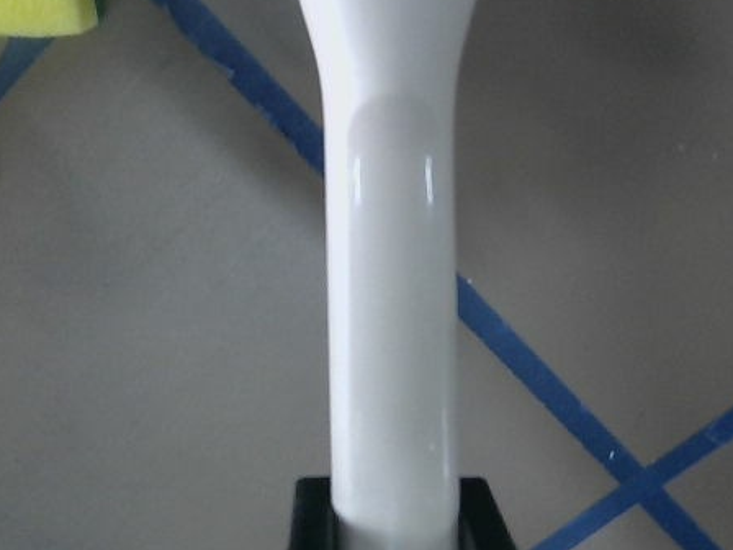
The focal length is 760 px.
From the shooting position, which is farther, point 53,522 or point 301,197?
point 53,522

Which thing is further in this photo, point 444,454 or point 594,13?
point 594,13

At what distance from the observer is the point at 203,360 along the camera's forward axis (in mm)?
242

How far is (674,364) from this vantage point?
0.809 ft

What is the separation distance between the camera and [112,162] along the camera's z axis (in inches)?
8.45

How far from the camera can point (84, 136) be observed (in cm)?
21.2

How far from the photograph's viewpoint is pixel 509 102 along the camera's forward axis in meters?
0.21

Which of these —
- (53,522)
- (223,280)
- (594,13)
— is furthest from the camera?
(53,522)

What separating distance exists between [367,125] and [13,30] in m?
0.10

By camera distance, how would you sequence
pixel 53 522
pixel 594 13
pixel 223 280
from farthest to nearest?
pixel 53 522 > pixel 223 280 > pixel 594 13

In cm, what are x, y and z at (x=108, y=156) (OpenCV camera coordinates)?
(-7.4, -3.4, 21.4)

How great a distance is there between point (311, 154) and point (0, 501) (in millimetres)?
164

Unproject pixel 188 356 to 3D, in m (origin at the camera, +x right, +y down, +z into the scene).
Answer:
(-0.057, 0.026, 0.241)

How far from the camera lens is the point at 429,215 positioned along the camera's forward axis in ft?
0.45

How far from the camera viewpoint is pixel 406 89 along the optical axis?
13.4 centimetres

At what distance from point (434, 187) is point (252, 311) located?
11.3 cm

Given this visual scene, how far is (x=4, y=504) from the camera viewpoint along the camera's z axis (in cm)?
26.1

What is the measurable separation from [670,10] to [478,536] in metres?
0.15

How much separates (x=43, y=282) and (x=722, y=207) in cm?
20.6

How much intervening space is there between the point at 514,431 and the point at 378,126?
151 millimetres

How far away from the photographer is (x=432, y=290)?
0.454 ft

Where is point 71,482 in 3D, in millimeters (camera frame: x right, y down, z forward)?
(-101, 71, 258)

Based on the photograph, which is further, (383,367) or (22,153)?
(22,153)
